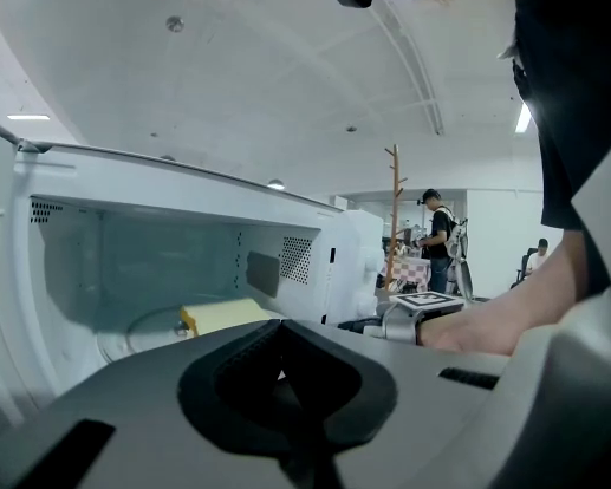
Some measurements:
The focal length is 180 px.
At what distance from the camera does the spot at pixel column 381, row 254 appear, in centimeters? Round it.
30 cm, roughly.
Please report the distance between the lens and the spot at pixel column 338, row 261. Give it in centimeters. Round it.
Looks like 27 cm.
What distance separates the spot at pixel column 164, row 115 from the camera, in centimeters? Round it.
About 240 cm.
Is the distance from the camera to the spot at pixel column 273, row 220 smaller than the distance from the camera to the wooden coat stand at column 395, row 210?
yes
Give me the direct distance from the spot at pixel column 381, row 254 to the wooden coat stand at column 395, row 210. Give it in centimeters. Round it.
I'd say 116 cm.
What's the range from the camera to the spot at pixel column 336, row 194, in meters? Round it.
That's 4.87 m.
